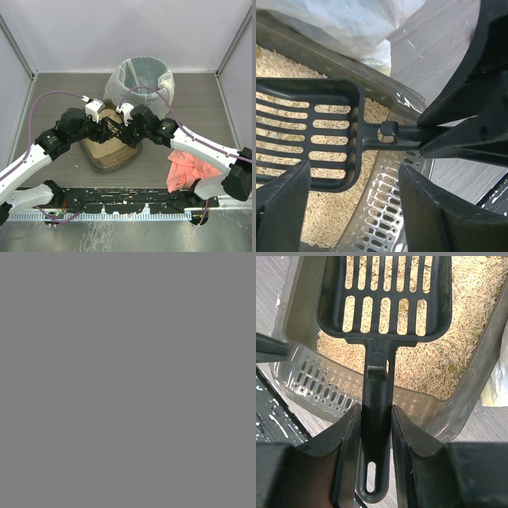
> Sideways, where's the granules @ (x=293, y=134) compared to the fingertips, in cm? Answer in JSON. Count left as positive.
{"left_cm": 5.8}
> find the forward offset of the granules @ (x=293, y=134) from the fingertips along the approach axis
Use cm. Answer in JSON.
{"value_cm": 6.9}
